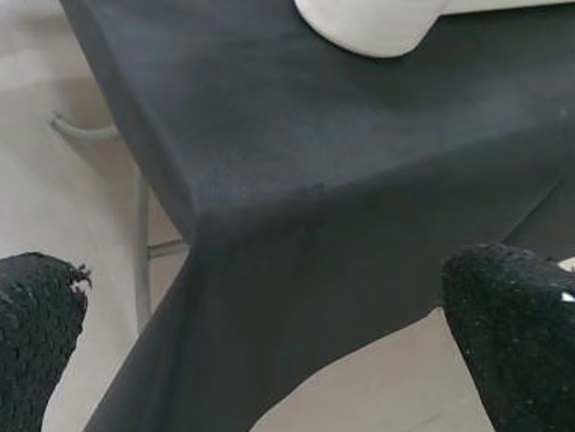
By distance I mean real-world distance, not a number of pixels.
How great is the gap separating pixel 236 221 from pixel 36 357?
8.5cm

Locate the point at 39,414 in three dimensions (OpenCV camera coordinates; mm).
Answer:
(-35, 28, 83)

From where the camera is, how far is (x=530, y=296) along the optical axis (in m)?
0.083

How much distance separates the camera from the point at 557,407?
7.6 centimetres

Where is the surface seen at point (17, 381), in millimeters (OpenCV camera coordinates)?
(-34, 21, 72)

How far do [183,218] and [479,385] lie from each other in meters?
0.089

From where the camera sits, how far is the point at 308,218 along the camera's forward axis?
0.170 m

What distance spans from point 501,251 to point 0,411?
7.5 cm

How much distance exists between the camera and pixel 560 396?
0.076 metres

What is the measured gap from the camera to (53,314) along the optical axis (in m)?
0.087

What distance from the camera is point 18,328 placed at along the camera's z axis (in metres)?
0.074

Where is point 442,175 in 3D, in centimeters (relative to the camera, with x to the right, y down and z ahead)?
(4.8, -1.2, 20.0)

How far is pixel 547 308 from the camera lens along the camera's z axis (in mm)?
80

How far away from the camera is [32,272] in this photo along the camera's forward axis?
86 millimetres

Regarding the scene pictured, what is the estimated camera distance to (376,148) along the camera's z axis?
194mm

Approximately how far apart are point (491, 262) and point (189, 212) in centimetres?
8.4
